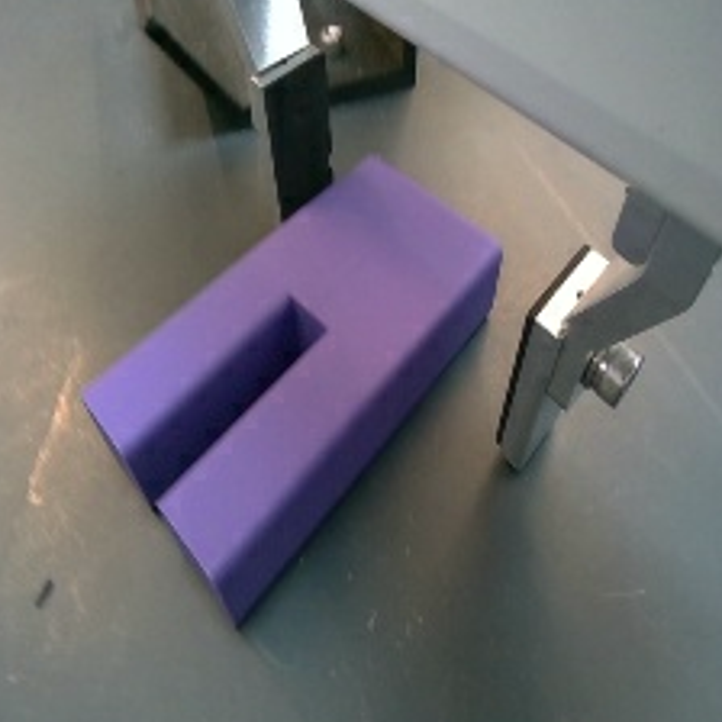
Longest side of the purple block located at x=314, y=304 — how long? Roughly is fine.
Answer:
10 centimetres
